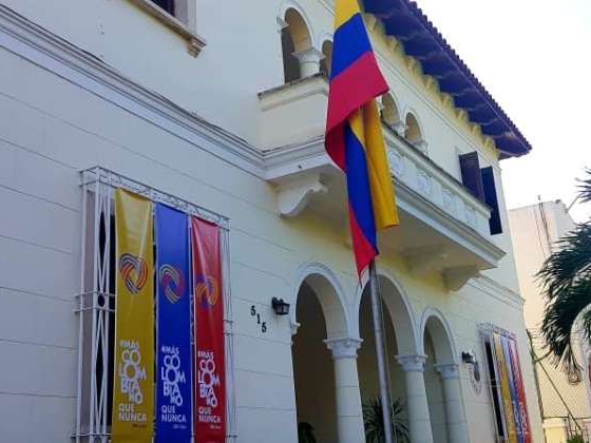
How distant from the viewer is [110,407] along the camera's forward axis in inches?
245

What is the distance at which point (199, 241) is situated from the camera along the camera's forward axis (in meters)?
7.65

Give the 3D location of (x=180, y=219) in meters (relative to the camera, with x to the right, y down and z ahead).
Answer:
(-1.09, -0.02, 7.50)

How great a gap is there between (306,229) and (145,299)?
11.0ft

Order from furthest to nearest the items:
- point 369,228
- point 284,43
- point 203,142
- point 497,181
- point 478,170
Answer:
point 497,181 → point 478,170 → point 284,43 → point 203,142 → point 369,228

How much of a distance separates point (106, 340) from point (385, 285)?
6.34 m

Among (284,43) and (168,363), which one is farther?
(284,43)

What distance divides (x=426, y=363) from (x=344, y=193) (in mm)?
5598

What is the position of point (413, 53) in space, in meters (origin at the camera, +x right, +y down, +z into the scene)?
(2.20, -3.15, 14.65)

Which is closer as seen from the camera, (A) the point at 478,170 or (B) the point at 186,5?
(B) the point at 186,5

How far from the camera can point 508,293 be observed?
1736cm

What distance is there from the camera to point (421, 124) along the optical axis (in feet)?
47.8

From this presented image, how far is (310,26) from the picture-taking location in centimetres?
1113

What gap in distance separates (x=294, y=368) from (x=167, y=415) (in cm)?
718

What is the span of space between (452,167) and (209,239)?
29.3 ft

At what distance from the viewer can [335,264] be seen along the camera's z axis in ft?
33.7

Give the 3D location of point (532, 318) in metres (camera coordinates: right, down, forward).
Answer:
(8.14, 3.32, 26.76)

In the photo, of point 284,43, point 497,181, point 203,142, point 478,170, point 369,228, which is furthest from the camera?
point 497,181

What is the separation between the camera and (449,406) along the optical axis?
43.1 ft

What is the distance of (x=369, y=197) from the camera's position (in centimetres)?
624

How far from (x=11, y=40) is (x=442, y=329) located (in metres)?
9.23

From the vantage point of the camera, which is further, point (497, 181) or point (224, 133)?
point (497, 181)

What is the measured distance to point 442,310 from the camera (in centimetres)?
1358
